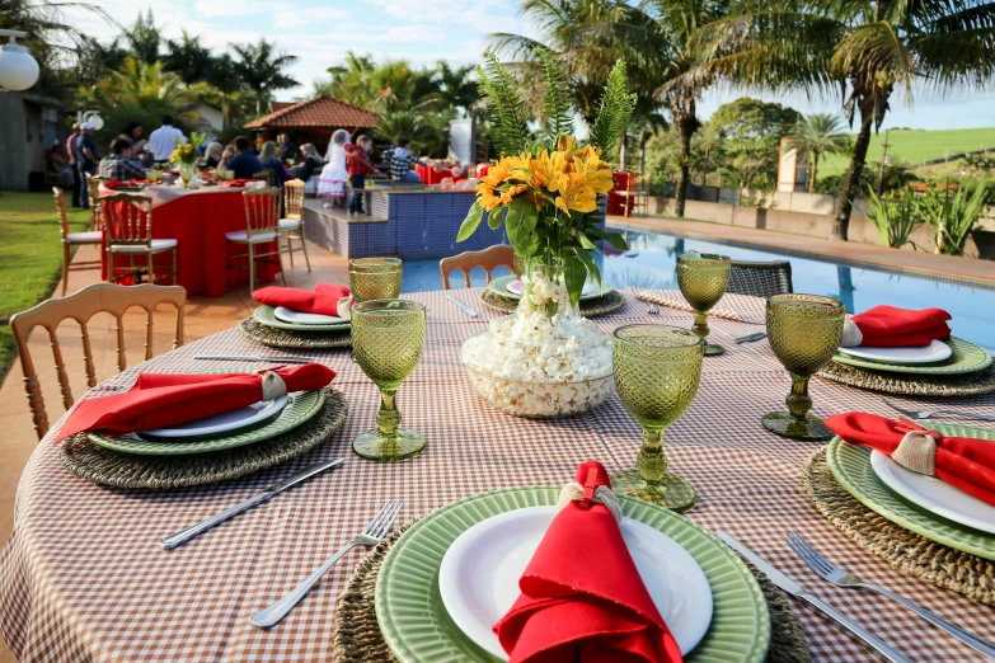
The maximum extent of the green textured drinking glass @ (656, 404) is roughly 18 centimeters.
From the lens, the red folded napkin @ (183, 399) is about 103 centimeters away.
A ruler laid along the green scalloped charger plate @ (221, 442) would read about 26 centimeters.
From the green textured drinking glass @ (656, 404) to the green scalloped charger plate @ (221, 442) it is 47 centimeters.
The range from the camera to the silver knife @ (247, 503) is 92 centimeters.
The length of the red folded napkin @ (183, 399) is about 31 centimeters.
